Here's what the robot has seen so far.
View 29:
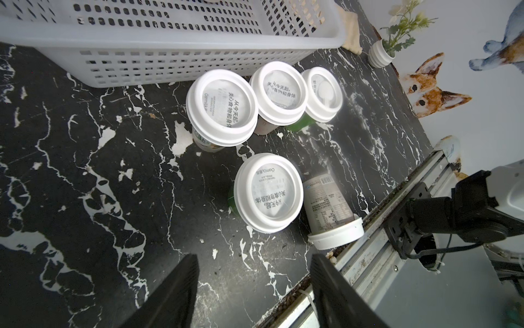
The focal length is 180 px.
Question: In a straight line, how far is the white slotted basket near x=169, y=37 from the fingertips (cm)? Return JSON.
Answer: {"answer_cm": 15.3}

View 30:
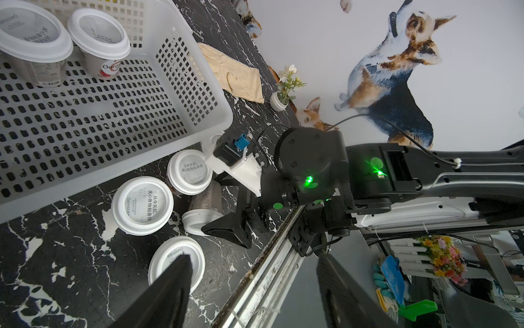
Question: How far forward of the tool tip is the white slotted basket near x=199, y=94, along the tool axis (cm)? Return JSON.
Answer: {"answer_cm": 32.2}

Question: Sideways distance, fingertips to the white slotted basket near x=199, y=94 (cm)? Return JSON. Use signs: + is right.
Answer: {"right_cm": -11.5}

